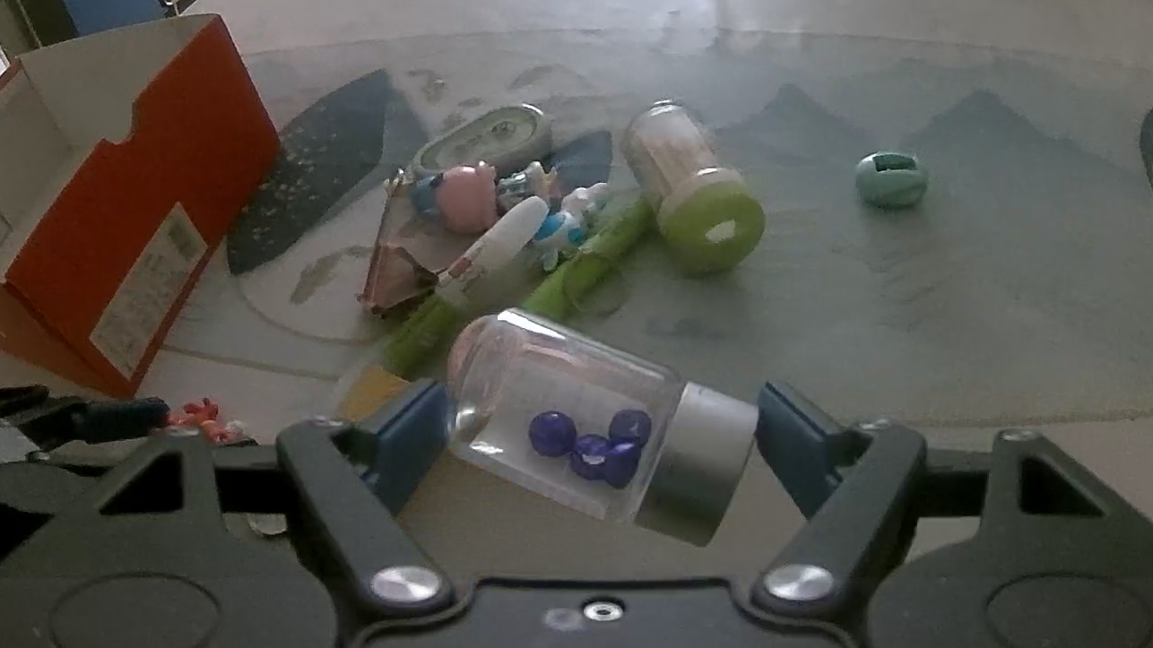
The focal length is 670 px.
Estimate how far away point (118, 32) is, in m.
0.361
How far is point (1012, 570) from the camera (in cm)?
5.1
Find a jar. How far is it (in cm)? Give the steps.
Position in the image: (592, 427)
Endpoints: (561, 502), (620, 352)
Size in the image = √((620 - 561)² + (502 - 352)²) = 161 px
Actual size ≈ 3.5 cm
Distance = focal length · actual size / size in the image = 670 · 3.5 / 161 = 14.6 cm
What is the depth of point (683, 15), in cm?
46.7
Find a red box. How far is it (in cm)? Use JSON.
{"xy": [64, 225], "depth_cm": 24.2}
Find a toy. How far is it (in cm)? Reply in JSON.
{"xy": [890, 180], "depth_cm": 31.7}
